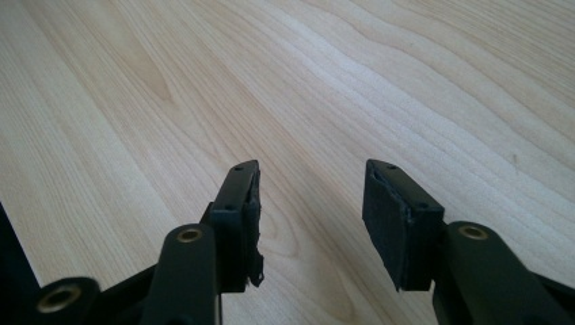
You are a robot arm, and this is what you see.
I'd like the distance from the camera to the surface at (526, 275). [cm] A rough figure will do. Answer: About 5 cm.
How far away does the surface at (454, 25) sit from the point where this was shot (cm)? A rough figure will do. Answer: Maybe 16 cm.
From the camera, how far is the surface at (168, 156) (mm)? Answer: 167 mm.
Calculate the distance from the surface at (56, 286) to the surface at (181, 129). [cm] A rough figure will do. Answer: They're about 12 cm apart.
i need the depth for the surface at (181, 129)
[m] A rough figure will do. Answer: 0.17 m.
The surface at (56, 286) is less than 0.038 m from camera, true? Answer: No.
